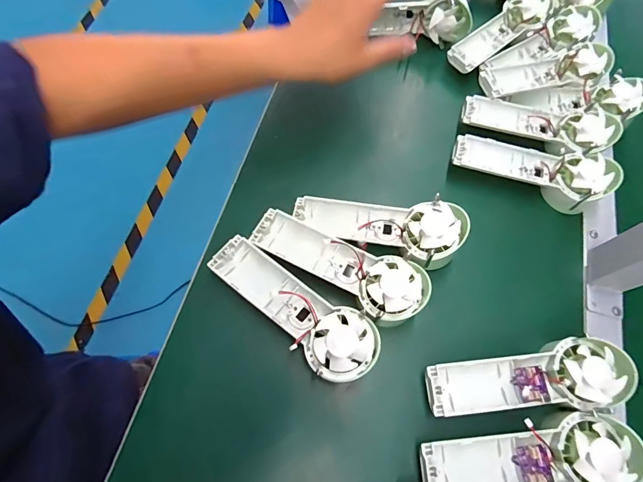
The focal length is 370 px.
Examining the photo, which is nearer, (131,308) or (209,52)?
(209,52)

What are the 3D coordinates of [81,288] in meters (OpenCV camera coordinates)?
(-0.608, 0.121, 1.018)

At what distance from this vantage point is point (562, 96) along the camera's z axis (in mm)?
450

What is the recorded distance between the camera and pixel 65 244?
0.90 meters

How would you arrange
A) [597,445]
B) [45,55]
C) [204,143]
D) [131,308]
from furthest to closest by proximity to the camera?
1. [204,143]
2. [131,308]
3. [45,55]
4. [597,445]

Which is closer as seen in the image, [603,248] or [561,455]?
[561,455]

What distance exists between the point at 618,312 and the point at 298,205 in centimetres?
35.6

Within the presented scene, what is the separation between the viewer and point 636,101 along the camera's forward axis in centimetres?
41.0

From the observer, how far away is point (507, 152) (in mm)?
413

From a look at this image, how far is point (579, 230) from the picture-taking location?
16.12 inches

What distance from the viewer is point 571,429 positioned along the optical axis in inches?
11.78

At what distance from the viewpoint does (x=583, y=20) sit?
0.46 meters

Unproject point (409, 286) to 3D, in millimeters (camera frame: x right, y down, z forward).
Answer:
(81, 41, 332)

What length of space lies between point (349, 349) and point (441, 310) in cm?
27.3

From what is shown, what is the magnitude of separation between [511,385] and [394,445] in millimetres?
126

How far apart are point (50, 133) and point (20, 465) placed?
12.09 inches

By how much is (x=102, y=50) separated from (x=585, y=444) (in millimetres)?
512

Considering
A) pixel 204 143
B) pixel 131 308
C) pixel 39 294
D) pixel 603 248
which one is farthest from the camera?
pixel 204 143

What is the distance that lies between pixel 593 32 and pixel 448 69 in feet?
0.62

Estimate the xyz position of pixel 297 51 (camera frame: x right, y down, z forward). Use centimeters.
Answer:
(-2.1, -17.3, 34.5)

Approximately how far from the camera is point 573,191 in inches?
15.18

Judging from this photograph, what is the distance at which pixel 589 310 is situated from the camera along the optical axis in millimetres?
366
